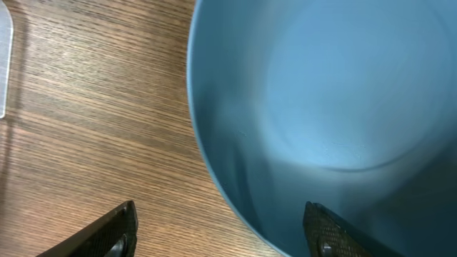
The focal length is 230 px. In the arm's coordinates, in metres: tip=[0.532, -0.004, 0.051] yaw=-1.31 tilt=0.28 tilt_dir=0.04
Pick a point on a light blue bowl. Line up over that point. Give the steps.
Light blue bowl: pixel (323, 85)
Where the gripper would land: (224, 199)
Error right in the image ≈ 0.064 m
Error up in the image ≈ 0.054 m
Image right, in the arm's axes = (cos(yaw), sin(yaw)) = (cos(-1.31), sin(-1.31)) = (0.258, -0.966)
Image up, in the arm's axes = (-sin(yaw), cos(yaw)) = (0.966, 0.258)
Move = error right * image right + error up * image up = 0.064 * (0.258, -0.966) + 0.054 * (0.966, 0.258) = (0.069, -0.048) m
Target = tip + move = (0.532, -0.004) + (0.069, -0.048) = (0.601, -0.052) m
Distance to move = sqrt(0.069^2 + (-0.048)^2) = 0.084 m
Lined up before the move (within 0.02 m)? 0.084 >= 0.02, so no
